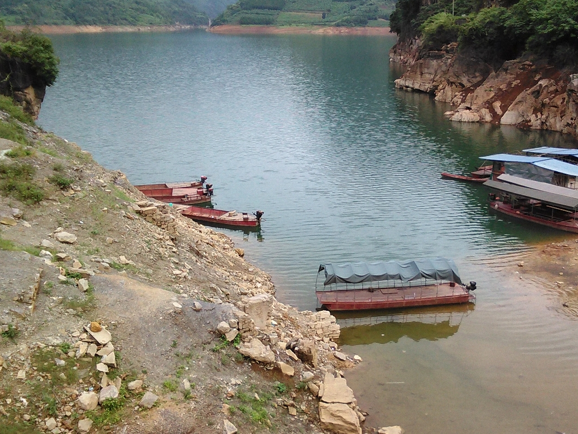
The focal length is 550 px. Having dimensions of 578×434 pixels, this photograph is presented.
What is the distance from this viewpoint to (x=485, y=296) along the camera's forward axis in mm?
30220

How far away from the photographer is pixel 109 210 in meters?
25.9

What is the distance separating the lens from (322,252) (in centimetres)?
3636

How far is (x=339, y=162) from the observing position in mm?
58006

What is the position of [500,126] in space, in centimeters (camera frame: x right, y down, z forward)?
(2797, -1200, 7134)

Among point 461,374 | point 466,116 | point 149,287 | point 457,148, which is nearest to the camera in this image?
point 149,287

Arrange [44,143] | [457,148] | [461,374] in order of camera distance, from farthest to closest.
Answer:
[457,148]
[44,143]
[461,374]

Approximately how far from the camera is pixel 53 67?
45561 mm

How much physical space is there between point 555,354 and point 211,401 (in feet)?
56.1

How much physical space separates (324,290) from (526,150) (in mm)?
30749

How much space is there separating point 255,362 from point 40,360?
6.21 meters

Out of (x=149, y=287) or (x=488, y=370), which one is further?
(x=488, y=370)

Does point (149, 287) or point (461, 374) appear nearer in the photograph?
point (149, 287)

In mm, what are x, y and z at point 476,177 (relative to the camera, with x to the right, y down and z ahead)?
(17722, -3772, 51040)

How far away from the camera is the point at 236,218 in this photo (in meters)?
41.4

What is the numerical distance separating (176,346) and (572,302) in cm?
2201

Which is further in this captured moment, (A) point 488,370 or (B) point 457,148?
(B) point 457,148

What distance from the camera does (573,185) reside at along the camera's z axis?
138ft

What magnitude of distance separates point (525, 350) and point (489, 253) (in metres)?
11.9

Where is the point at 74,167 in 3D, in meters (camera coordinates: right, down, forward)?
(-10.79, -2.47, 28.64)

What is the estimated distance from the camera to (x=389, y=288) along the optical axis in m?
30.2

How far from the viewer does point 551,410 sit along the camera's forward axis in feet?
68.9

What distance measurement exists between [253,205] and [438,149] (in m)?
26.7
